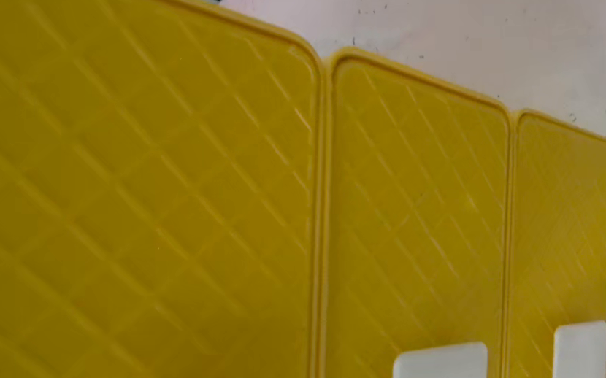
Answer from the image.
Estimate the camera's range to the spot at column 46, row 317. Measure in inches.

4.1

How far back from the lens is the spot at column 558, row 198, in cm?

17.3

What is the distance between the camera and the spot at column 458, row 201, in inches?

5.9

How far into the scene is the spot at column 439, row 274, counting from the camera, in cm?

14.4

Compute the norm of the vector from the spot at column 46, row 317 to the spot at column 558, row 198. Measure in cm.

15.9

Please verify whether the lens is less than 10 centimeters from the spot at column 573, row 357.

no

